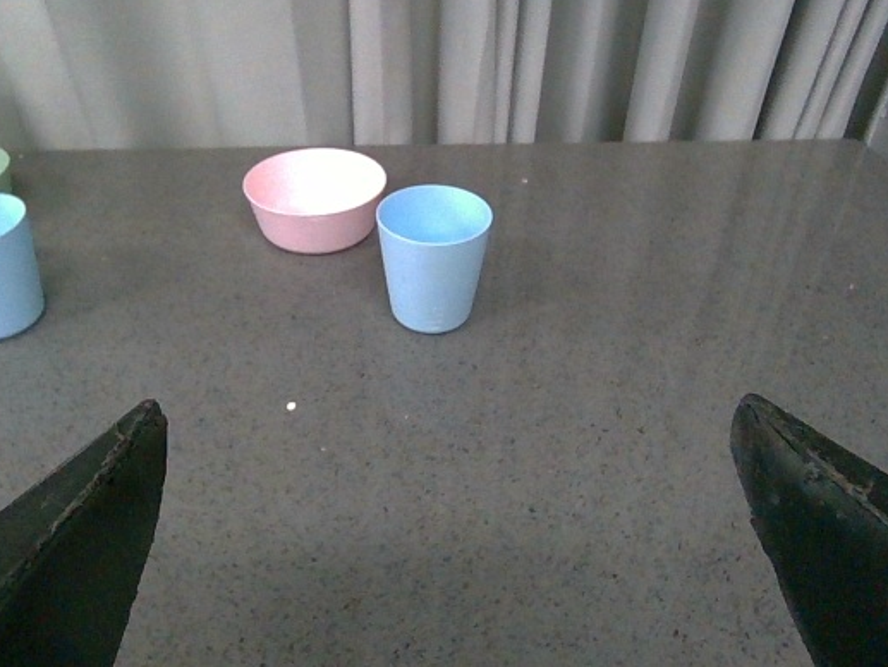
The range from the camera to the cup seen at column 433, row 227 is fifty centimetres.
